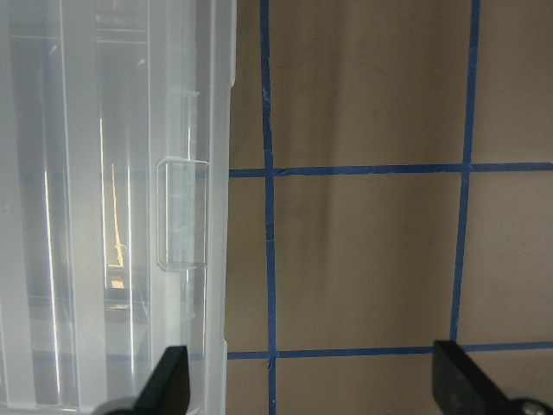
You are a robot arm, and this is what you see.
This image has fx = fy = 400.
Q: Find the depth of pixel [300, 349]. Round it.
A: 53 cm
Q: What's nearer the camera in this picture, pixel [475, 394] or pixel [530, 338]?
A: pixel [475, 394]
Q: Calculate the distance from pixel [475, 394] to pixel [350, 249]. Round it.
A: 39 cm
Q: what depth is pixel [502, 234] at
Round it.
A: 50 cm
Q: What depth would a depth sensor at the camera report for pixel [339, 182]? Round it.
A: 49 cm
